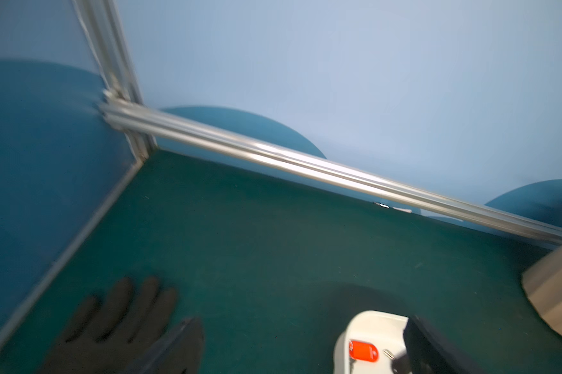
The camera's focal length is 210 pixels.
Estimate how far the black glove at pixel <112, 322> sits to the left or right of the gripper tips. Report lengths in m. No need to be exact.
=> 0.22 metres to the left
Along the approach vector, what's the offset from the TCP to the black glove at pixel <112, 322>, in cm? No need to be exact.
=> 10 centimetres
